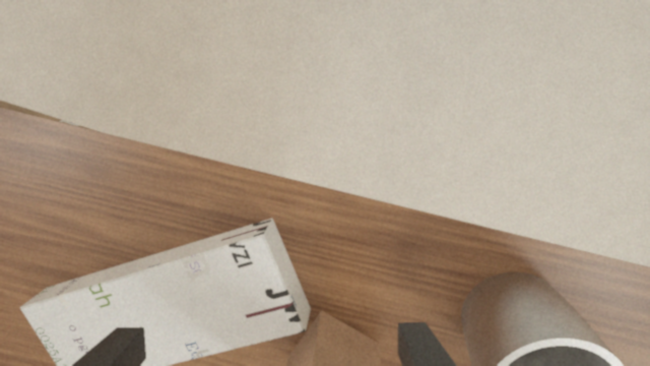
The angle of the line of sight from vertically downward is 19 degrees.
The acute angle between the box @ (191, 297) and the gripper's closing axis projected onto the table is 19 degrees.
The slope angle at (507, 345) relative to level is 90 degrees.
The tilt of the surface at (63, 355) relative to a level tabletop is 0 degrees.
